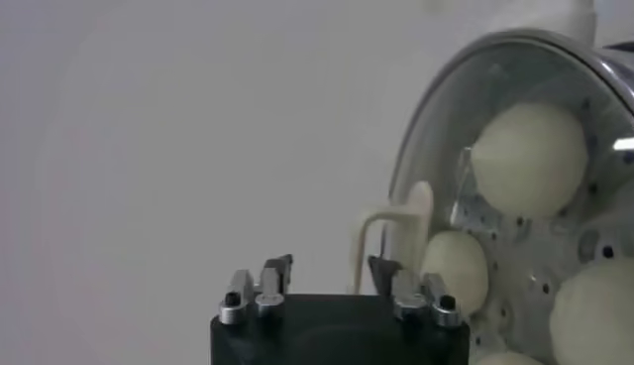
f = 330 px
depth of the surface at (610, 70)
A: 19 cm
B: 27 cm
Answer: A: 19 cm
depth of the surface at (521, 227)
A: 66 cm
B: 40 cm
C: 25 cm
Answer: C: 25 cm
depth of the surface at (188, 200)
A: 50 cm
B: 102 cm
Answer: A: 50 cm
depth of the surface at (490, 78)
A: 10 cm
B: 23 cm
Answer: B: 23 cm
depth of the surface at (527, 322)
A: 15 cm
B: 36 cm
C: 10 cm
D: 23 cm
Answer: D: 23 cm
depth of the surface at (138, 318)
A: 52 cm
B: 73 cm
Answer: A: 52 cm
